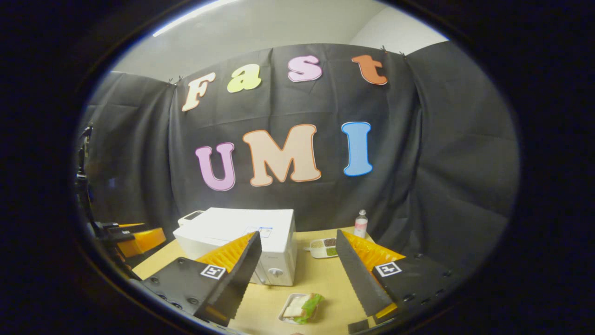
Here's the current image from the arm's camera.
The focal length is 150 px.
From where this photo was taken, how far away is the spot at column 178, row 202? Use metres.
approximately 0.85 m
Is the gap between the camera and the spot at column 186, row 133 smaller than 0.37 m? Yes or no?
no
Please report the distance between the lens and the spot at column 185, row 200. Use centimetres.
approximately 84 cm
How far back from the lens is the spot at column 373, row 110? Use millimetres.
approximately 652 mm
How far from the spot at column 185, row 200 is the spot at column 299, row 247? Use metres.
approximately 0.87 m
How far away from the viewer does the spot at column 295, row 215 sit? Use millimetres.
approximately 783 mm
